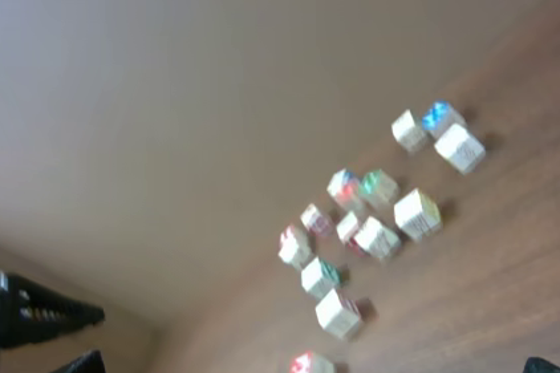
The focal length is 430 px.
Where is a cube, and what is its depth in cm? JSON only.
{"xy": [417, 213], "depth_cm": 39.2}
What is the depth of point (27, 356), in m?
0.908
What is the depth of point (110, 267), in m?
0.956
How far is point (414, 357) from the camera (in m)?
0.335
